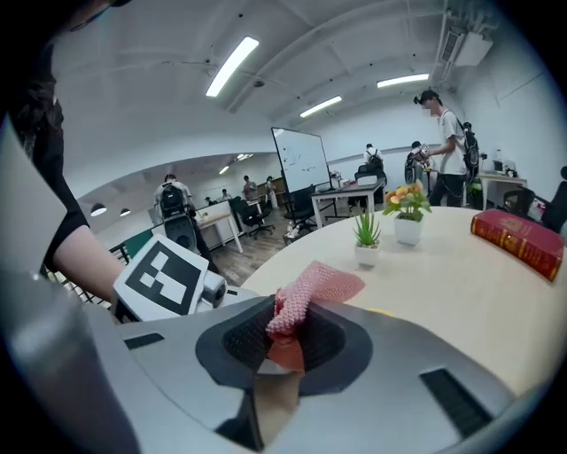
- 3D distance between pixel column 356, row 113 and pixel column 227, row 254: 5.3 m
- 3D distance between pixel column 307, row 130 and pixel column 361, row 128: 1.9 m
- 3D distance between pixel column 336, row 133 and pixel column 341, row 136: 0.2 m
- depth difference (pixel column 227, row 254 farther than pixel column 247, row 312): 2.5 m
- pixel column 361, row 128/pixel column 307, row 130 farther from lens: pixel column 307, row 130
